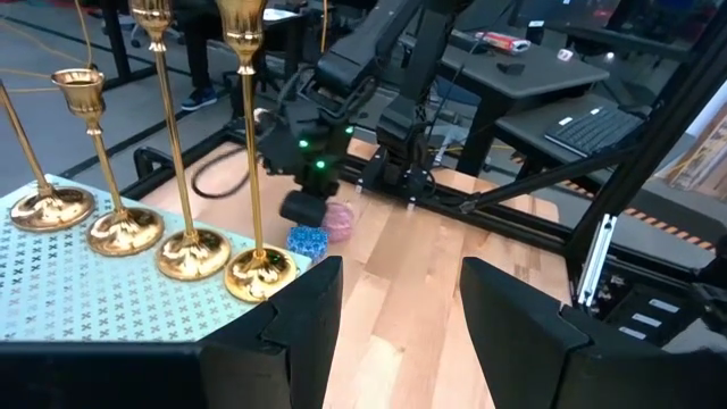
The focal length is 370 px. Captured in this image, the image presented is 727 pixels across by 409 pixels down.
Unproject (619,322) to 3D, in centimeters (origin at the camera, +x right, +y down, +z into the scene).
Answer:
(48.6, 22.0, 70.0)

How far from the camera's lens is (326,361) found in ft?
0.284

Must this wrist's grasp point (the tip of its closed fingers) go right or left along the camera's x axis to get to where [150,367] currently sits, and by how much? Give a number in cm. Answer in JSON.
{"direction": "left", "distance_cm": 3.1}

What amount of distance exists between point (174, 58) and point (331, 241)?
337.0cm

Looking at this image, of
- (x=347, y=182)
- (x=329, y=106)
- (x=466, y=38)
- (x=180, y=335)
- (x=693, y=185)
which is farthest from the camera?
(x=693, y=185)

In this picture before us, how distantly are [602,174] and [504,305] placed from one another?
91.8cm

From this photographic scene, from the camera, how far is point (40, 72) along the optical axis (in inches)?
106.27

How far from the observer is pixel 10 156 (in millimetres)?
1956

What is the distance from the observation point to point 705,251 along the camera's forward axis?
7.603 ft

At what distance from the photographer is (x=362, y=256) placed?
0.596m

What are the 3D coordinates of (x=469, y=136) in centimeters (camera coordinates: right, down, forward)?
(30.8, -21.3, 110.1)

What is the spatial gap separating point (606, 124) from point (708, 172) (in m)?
2.789

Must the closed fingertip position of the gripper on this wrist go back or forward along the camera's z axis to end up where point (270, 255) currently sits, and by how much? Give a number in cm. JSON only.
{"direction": "forward", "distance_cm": 25.2}

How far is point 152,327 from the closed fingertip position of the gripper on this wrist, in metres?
0.275

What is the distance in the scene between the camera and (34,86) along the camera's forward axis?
101.37 inches

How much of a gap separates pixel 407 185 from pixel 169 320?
0.504 metres

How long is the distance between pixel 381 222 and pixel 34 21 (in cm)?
439.3

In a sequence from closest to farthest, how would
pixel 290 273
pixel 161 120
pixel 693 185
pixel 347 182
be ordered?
pixel 290 273, pixel 347 182, pixel 161 120, pixel 693 185

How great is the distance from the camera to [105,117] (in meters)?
2.367

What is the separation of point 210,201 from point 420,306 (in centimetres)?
39.0

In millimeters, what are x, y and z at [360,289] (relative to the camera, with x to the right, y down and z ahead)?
(-9, 120, 543)

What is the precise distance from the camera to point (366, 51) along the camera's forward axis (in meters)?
0.452

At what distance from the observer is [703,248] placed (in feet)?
7.703

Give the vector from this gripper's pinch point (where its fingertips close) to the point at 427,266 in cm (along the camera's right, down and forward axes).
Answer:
(8.9, 7.7, 49.4)

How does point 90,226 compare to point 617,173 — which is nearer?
point 90,226

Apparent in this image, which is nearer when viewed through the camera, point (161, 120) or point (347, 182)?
point (347, 182)

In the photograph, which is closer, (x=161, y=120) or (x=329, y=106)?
(x=329, y=106)
